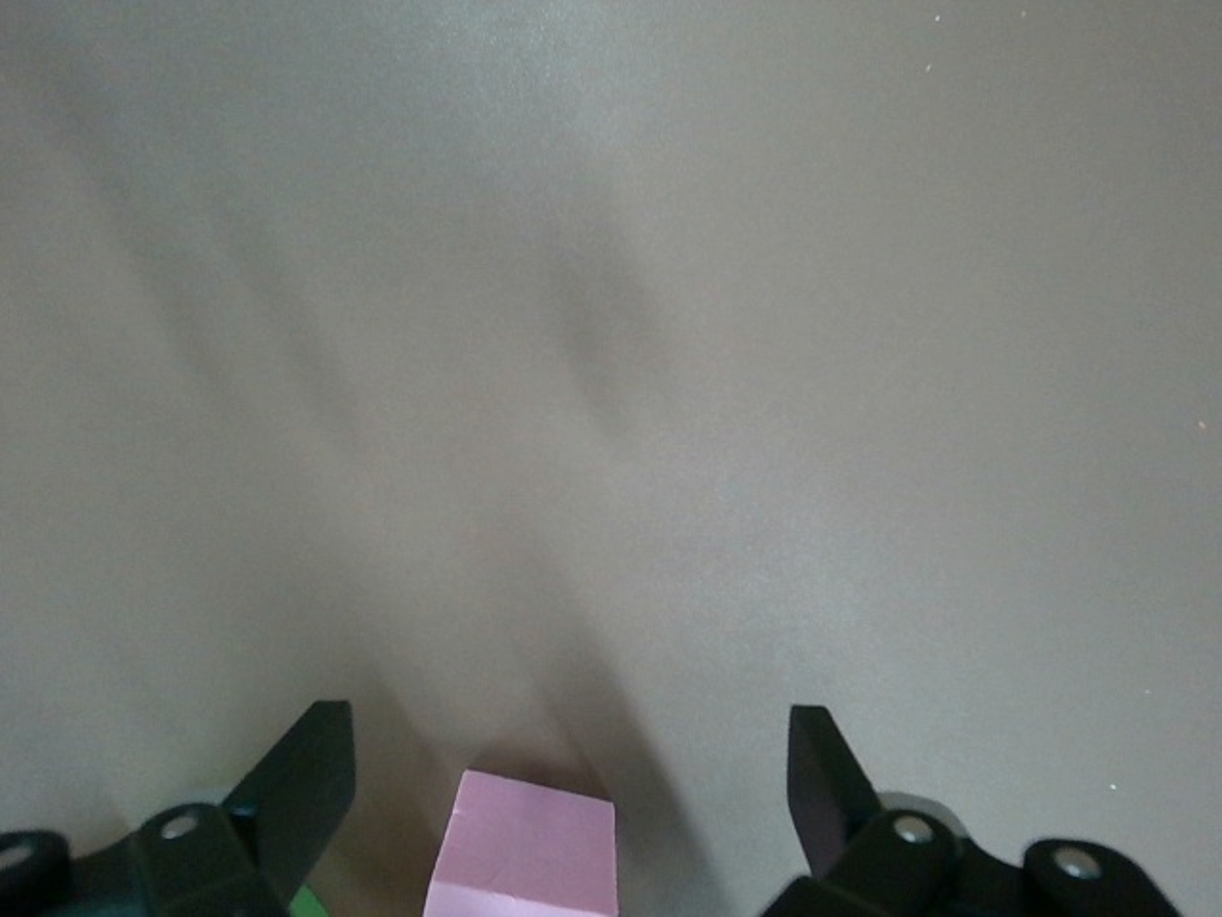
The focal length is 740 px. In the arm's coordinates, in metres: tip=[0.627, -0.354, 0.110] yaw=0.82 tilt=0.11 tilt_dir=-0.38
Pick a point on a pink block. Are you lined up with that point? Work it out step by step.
Pink block: pixel (527, 851)
Going straight down, the gripper lands at: (577, 576)
Offset right in the picture ≈ -0.020 m
Offset up in the picture ≈ -0.088 m
Picture right, in the arm's axes = (cos(yaw), sin(yaw)) = (cos(0.82), sin(0.82)) = (0.682, 0.731)
Picture up, in the arm's axes = (-sin(yaw), cos(yaw)) = (-0.731, 0.682)
Move = offset right × picture right + offset up × picture up = -0.020 × (0.682, 0.731) + (-0.088) × (-0.731, 0.682) = (0.051, -0.075) m
Target = tip + move = (0.627, -0.354) + (0.051, -0.075) = (0.678, -0.429) m
Distance to move = √(0.051² + (-0.075)²) = 0.091 m
Lined up (within 0.02 m)? 0.091 ≥ 0.02, so no
